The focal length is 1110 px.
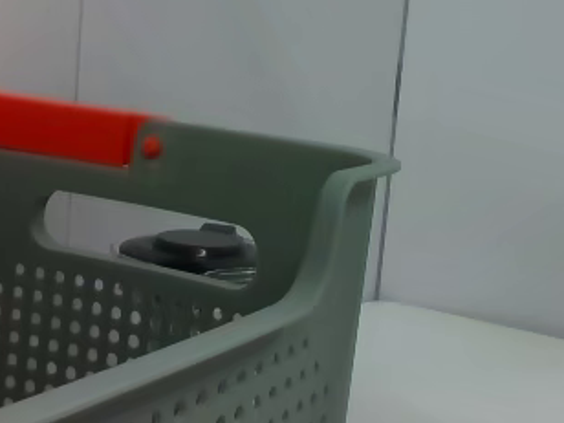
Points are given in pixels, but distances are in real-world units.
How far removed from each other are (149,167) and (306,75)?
0.35 m

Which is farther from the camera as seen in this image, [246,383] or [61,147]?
[61,147]

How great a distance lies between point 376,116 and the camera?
2.962ft

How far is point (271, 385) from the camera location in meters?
0.33

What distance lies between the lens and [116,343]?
1.572ft

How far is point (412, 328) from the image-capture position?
34.19 inches

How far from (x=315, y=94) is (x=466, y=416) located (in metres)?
0.26

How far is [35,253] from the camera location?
49.0cm

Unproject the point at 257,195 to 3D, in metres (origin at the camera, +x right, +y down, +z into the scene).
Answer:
(-0.010, -0.006, 0.436)

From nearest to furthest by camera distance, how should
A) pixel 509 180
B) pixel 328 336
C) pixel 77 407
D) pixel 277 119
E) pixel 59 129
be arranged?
pixel 77 407
pixel 328 336
pixel 59 129
pixel 277 119
pixel 509 180

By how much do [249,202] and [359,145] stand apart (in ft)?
1.50

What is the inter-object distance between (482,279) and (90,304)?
0.50 m

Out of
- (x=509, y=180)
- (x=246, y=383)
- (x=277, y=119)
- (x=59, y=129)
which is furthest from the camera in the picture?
(x=509, y=180)

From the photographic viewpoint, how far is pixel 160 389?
269 mm

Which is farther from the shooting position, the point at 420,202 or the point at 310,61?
the point at 420,202

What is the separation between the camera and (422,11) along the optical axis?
905 millimetres

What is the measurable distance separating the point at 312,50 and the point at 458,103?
163 millimetres

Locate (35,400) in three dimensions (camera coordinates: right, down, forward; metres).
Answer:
(-0.051, 0.039, 0.235)

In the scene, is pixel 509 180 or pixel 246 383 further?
pixel 509 180

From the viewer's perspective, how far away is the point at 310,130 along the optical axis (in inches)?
32.08

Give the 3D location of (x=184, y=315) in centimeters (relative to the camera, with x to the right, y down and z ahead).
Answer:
(-4.0, 4.3, 46.4)

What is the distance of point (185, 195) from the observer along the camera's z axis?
0.45 metres

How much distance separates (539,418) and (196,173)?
1.141ft
